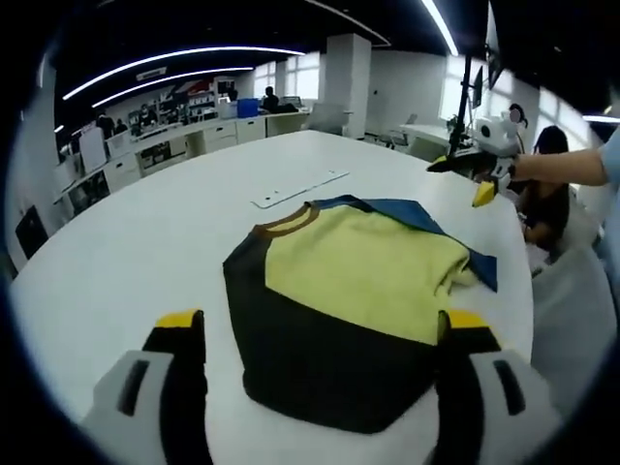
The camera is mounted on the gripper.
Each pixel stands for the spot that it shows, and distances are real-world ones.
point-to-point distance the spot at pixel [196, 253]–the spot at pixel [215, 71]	734.0 cm
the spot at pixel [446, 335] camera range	7.7 cm
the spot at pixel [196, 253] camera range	29.7 cm
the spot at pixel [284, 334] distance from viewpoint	19.5 cm
